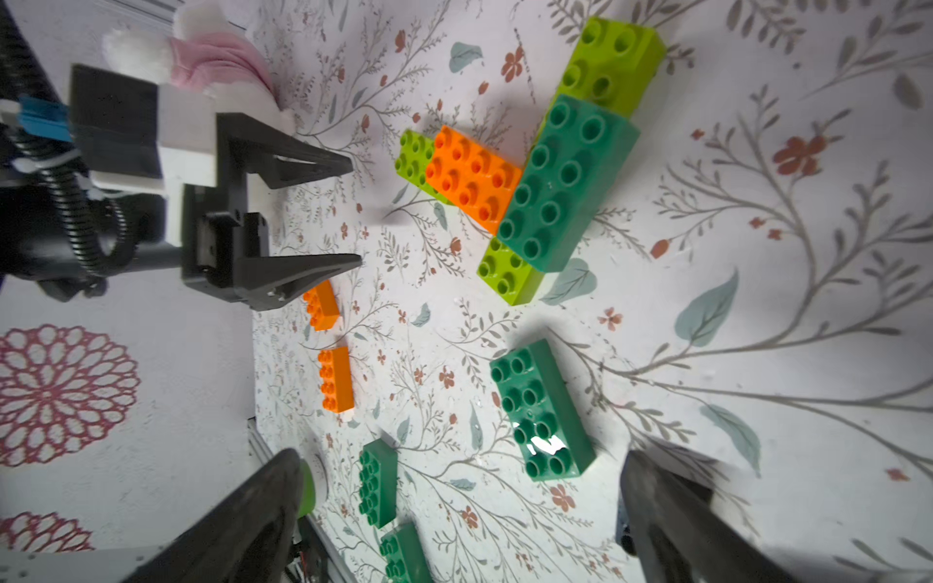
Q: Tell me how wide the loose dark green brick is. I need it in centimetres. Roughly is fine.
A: 3 centimeters
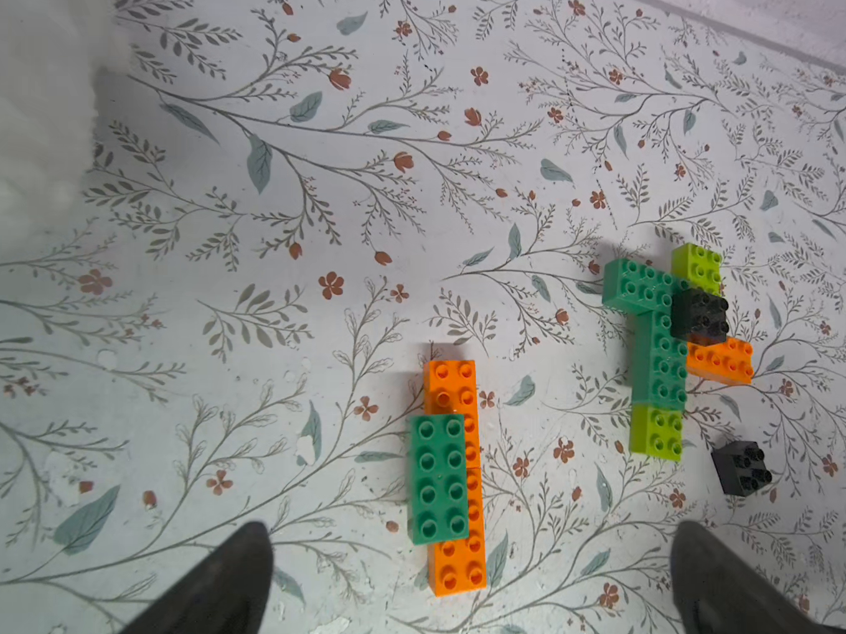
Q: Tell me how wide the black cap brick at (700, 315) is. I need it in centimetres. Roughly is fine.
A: 4 centimeters
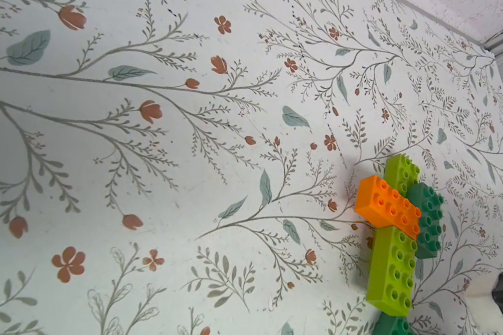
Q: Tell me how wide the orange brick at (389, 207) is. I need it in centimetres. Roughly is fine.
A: 4 centimeters
